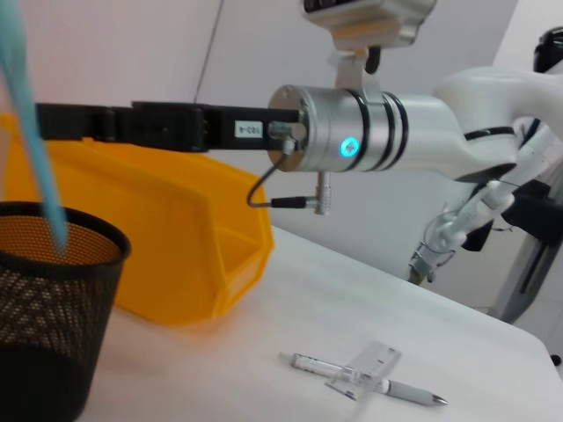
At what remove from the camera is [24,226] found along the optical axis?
12.37 inches

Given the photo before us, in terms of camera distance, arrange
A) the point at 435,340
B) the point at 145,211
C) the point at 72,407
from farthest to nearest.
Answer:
1. the point at 435,340
2. the point at 145,211
3. the point at 72,407

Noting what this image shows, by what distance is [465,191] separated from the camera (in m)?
2.021

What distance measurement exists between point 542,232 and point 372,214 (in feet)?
4.141

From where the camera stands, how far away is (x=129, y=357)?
38.1 cm

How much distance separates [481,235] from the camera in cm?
192.5

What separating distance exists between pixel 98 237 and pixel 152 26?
419mm

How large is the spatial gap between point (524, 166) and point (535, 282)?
0.411 m

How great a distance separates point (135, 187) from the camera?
0.401 metres

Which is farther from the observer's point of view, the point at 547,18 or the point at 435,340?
the point at 547,18

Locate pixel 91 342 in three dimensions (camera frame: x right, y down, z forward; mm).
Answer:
(-100, 70, 293)

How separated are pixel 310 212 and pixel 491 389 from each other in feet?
1.254

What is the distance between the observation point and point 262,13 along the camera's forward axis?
0.796 m

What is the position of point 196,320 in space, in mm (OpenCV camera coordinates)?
(-62, 84, 418)

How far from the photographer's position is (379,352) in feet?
1.698

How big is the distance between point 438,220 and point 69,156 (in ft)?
5.738

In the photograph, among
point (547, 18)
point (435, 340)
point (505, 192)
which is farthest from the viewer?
point (547, 18)

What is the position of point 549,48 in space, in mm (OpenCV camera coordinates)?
(922, -556, 1825)

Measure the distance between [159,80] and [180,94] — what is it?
2.92 inches

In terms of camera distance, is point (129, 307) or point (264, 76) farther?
point (264, 76)

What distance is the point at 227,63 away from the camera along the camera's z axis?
82.5 cm

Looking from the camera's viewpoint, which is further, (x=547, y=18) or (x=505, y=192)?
(x=547, y=18)

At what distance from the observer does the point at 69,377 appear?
0.946 ft
